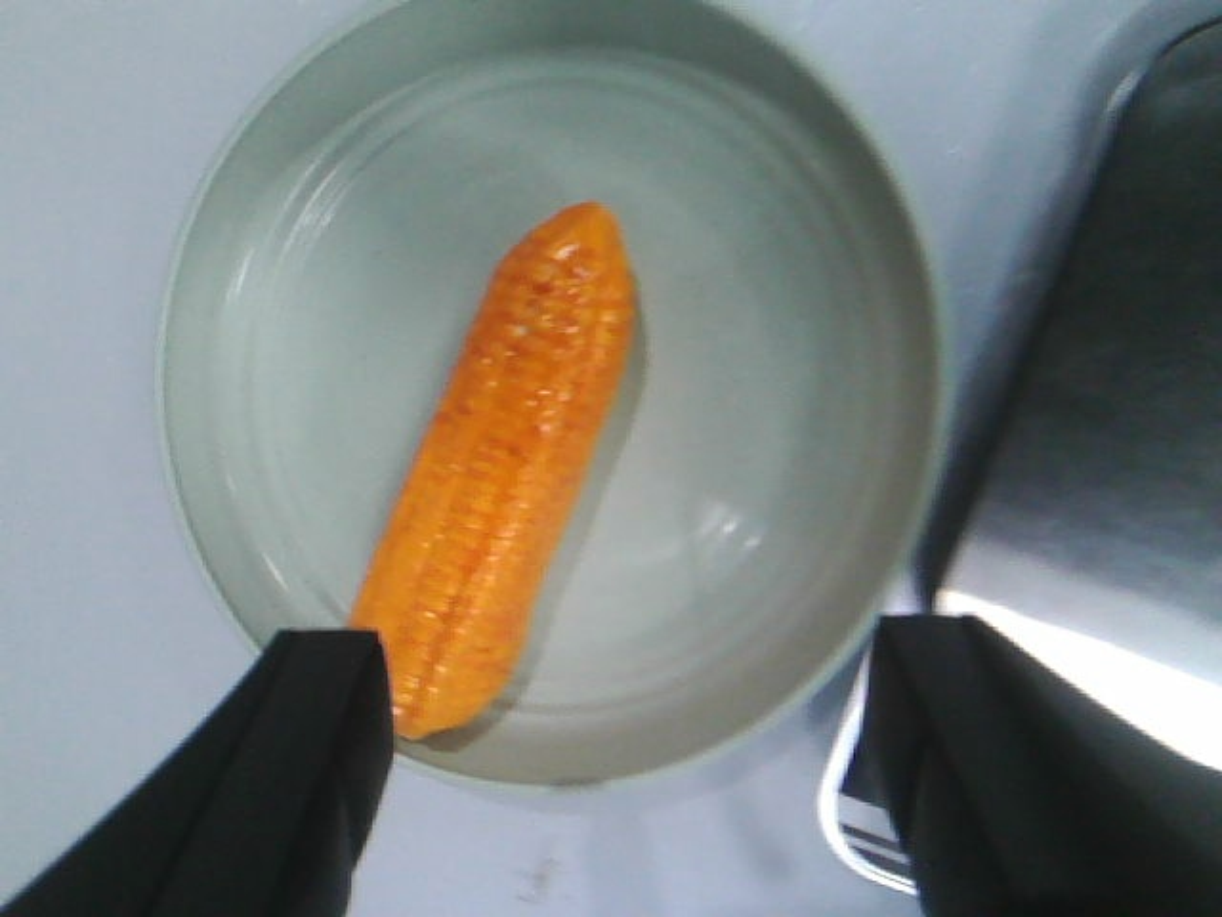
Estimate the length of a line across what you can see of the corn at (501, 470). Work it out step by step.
Real size ≈ 3.8 cm
Endpoints: (422, 441), (576, 499)
Apparent size = √((576 - 422)² + (499 - 441)²) = 165 px
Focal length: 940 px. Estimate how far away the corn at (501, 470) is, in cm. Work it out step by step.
Distance from the camera = focal length · real size / apparent size = 940 · 3.8 / 165 = 21.6 cm
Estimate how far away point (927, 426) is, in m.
0.208
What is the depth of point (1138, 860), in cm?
7.2
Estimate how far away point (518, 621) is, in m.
0.229
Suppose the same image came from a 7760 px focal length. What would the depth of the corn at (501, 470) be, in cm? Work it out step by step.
Distance from the camera = focal length · real size / apparent size = 7760 · 3.8 / 165 = 178.7 cm
